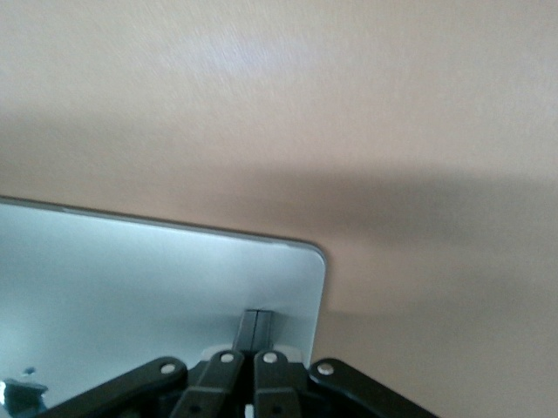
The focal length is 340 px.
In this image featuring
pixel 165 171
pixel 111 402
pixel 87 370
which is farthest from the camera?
pixel 87 370

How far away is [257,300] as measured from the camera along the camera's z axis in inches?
6.33

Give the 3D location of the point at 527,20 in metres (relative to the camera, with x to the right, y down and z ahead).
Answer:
(0.095, -0.074, 0.130)

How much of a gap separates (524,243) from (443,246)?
0.117 ft

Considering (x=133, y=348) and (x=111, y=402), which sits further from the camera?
(x=133, y=348)

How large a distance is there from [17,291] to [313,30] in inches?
7.45

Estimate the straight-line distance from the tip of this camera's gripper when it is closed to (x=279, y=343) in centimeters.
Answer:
1.2

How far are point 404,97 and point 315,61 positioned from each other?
4.0cm

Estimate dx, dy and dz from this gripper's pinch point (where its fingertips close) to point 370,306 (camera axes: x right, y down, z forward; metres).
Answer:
(0.054, -0.012, 0.001)

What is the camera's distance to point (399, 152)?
0.478 ft

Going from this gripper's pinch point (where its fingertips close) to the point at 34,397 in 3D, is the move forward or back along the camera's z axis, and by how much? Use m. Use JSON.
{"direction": "forward", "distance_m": 0.022}

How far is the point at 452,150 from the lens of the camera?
0.14 metres

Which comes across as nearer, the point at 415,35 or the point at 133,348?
the point at 415,35

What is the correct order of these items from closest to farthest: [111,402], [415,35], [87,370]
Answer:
[111,402]
[415,35]
[87,370]

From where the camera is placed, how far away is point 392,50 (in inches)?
5.37

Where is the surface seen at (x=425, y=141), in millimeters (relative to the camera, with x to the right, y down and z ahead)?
(62, -30, 144)

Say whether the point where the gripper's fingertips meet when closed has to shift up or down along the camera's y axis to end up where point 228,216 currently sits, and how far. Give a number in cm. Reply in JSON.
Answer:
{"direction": "up", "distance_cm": 5.7}

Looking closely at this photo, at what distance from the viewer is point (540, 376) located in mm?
167

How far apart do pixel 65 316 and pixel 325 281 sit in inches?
5.25

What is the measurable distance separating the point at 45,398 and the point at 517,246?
25.5cm

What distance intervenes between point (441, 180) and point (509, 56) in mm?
55

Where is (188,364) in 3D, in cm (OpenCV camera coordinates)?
(-4.7, 7.9, 17.2)

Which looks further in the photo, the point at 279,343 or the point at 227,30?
the point at 279,343

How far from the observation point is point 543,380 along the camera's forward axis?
0.549ft

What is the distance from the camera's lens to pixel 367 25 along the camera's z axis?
135 millimetres

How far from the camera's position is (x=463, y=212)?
0.492ft

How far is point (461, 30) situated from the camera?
133mm
